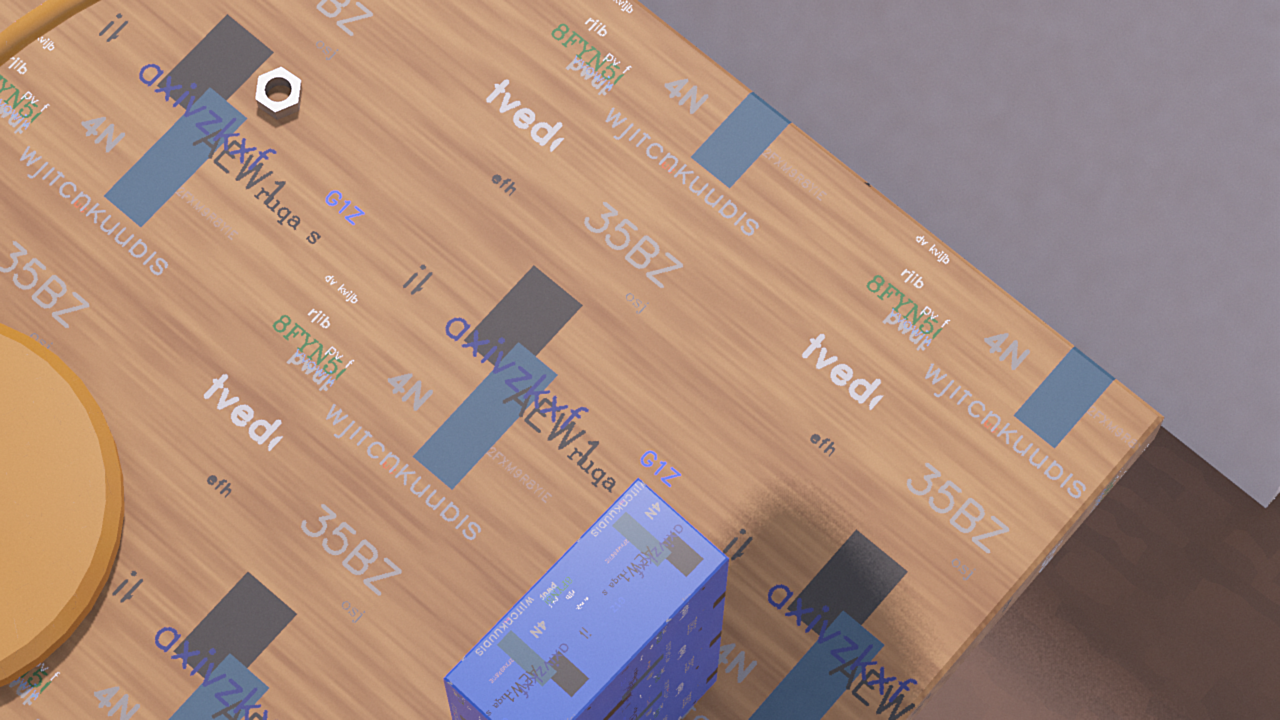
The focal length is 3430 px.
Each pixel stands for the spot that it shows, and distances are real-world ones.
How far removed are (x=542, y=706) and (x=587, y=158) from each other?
0.303 meters

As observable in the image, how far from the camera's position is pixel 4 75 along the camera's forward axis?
1.322 meters

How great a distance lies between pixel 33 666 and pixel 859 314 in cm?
33.2

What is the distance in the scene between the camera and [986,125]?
2021 millimetres

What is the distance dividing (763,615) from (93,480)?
0.249 m

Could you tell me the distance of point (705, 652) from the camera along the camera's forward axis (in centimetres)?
118.1

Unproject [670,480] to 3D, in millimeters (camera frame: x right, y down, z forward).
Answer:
(11, 45, 1271)

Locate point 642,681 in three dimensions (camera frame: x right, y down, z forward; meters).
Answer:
(0.001, 0.105, 1.120)

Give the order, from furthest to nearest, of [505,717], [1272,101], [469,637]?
[1272,101], [469,637], [505,717]

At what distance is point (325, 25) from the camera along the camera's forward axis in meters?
1.329

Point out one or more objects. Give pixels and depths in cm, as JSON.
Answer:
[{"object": "nut", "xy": [274, 81], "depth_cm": 131.7}]

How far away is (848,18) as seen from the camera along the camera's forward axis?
2.044 m

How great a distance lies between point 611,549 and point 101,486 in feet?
0.814

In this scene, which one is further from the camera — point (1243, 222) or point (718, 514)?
point (1243, 222)

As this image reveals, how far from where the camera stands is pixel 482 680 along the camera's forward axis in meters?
1.074

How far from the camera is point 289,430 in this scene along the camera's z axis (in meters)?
1.276

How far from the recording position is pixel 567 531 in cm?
126.4
